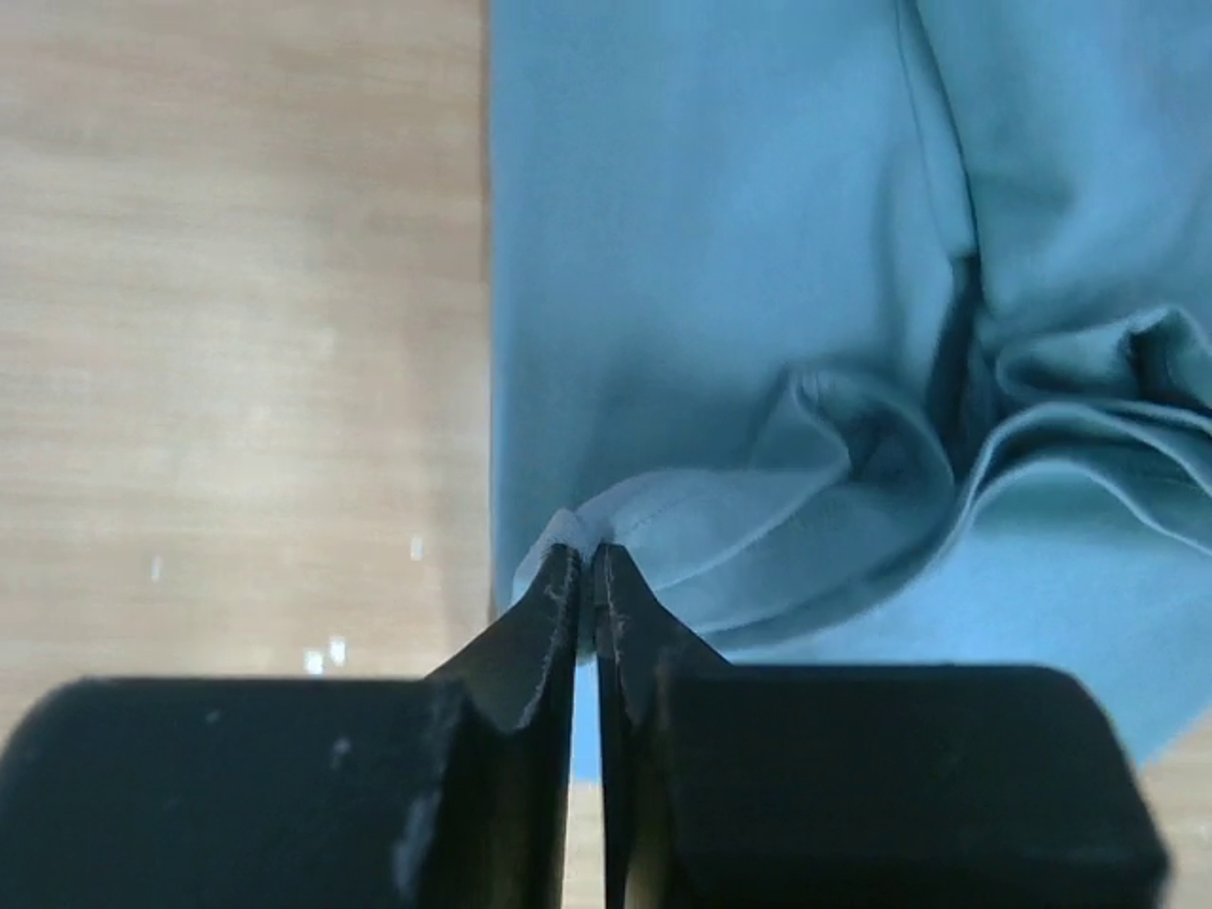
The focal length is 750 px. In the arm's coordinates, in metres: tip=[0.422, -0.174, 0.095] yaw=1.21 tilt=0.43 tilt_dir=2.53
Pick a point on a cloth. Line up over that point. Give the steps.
Cloth: pixel (853, 269)
Spot straight below the gripper: (565, 413)
Offset right in the picture ≈ 0.078 m
Offset up in the picture ≈ 0.040 m
Picture right, in the arm's axes = (cos(yaw), sin(yaw)) = (cos(1.21), sin(1.21)) = (0.353, 0.936)
Picture up, in the arm's axes = (-sin(yaw), cos(yaw)) = (-0.936, 0.353)
Move = offset right * picture right + offset up * picture up = 0.078 * (0.353, 0.936) + 0.040 * (-0.936, 0.353) = (-0.010, 0.087) m
Goal = tip + move = (0.422, -0.174) + (-0.010, 0.087) = (0.412, -0.087) m
Distance to move = sqrt((-0.010)^2 + 0.087^2) = 0.088 m
Lined up already (within 0.02 m)? 0.088 >= 0.02, so no
